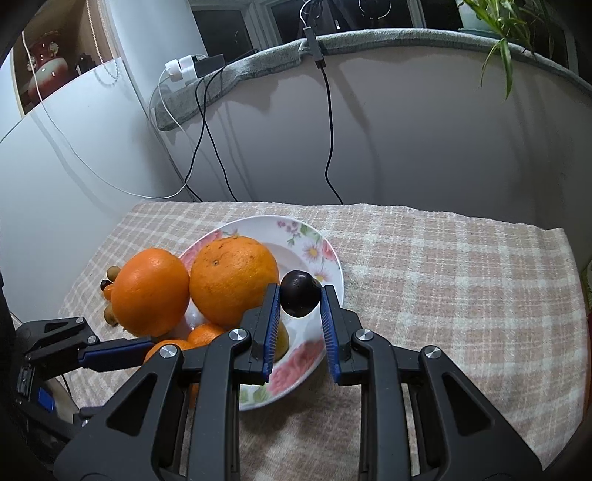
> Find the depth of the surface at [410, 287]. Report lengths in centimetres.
The depth is 16.5 cm.
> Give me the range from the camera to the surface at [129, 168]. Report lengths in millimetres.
Its depth is about 449 mm.
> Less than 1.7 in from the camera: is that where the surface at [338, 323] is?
No.
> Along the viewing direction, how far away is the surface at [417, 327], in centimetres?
The depth is 14.1 cm.
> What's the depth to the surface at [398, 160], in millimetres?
Estimated at 333 mm.
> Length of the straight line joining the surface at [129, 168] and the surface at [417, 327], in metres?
They're about 0.647 m apart.
